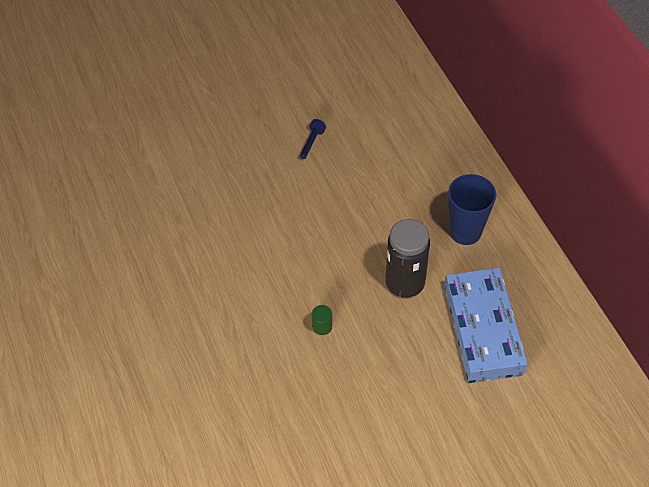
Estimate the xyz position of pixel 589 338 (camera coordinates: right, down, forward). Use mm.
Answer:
(414, 149, 1570)

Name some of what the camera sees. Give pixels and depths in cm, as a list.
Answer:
- cup (470, 199): 165.6 cm
- cylinder (322, 320): 155.0 cm

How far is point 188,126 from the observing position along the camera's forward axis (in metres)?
1.826

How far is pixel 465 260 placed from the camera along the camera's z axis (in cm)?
165.5

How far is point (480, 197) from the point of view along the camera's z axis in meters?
1.643

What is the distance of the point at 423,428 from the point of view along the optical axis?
1.493m

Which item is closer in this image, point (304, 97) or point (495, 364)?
point (495, 364)

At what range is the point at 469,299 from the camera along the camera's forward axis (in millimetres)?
1570

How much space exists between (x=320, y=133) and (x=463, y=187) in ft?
1.012

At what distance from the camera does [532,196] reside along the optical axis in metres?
2.334

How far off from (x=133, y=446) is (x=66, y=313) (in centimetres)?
26.2

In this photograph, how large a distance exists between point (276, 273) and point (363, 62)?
492 mm

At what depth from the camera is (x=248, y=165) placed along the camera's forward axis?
177.2 centimetres

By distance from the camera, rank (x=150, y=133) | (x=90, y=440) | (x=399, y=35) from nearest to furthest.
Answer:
(x=90, y=440) < (x=150, y=133) < (x=399, y=35)

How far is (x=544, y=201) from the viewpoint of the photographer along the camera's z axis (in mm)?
2282

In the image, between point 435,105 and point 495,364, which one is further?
point 435,105

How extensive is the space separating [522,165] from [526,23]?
0.379 m

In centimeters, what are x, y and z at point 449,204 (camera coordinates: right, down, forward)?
(20.0, -6.3, 160.2)
